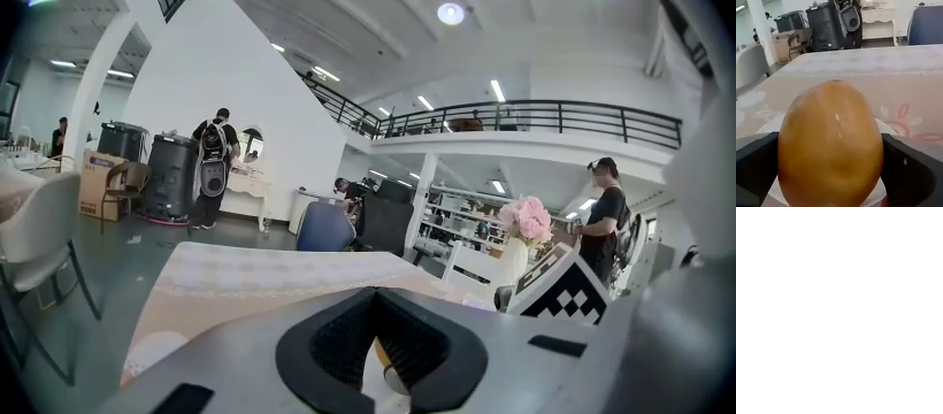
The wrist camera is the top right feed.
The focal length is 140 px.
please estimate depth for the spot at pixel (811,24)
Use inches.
87.2 in
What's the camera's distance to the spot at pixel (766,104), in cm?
25.0 cm
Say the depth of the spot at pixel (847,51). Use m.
0.432 m
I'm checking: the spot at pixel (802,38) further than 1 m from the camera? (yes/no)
yes
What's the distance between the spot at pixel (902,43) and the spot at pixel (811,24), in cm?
184.1 cm
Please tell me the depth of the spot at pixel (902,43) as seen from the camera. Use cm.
245.0 cm
